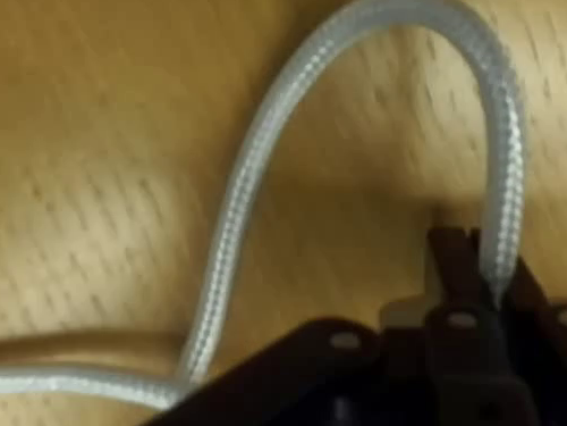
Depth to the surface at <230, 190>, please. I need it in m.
about 0.169 m
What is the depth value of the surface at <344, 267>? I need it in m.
about 0.180 m
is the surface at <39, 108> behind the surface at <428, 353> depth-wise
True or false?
true
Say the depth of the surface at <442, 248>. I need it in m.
about 0.156 m
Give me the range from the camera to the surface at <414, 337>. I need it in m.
about 0.132 m
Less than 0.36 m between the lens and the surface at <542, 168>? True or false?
true
